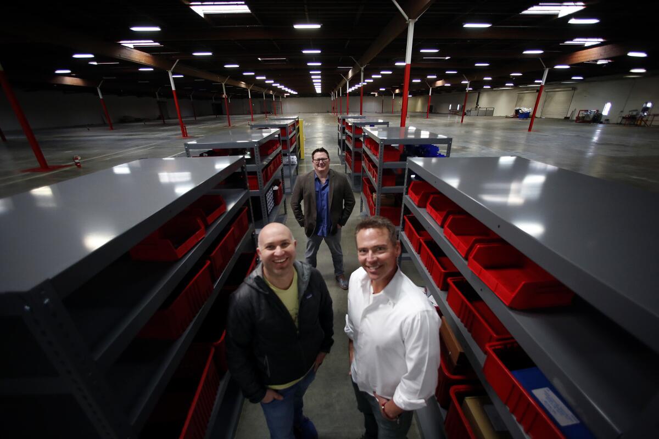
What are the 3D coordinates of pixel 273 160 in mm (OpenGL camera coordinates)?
(-1215, 1274, -5691)

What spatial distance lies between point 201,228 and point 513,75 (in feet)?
95.8

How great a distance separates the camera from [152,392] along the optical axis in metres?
1.32

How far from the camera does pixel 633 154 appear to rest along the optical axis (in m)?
10.8

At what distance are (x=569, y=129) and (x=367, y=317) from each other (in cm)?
2560

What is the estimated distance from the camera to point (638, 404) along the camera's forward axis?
3.04 ft

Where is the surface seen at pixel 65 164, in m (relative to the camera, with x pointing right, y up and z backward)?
(-10.32, 2.15, -10.29)

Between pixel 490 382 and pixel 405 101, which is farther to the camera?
pixel 405 101

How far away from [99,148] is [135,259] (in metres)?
16.9

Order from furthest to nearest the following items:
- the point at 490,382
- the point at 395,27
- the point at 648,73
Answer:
the point at 648,73 > the point at 395,27 > the point at 490,382

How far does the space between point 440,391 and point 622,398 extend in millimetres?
1388

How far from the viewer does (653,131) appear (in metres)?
17.8

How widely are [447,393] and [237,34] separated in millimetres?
12617

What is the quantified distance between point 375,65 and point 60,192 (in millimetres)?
19990

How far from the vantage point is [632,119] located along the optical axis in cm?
2200

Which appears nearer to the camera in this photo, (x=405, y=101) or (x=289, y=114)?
(x=405, y=101)

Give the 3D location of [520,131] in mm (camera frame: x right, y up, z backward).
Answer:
(13180, 6032, -18156)

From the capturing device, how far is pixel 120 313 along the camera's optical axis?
51.6 inches

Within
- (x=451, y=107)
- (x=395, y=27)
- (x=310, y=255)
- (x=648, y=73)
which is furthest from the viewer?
(x=451, y=107)

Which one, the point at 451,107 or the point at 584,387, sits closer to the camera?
the point at 584,387

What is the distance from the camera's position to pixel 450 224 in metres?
2.12

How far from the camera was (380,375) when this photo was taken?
1550 mm

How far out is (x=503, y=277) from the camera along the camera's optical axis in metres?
1.66
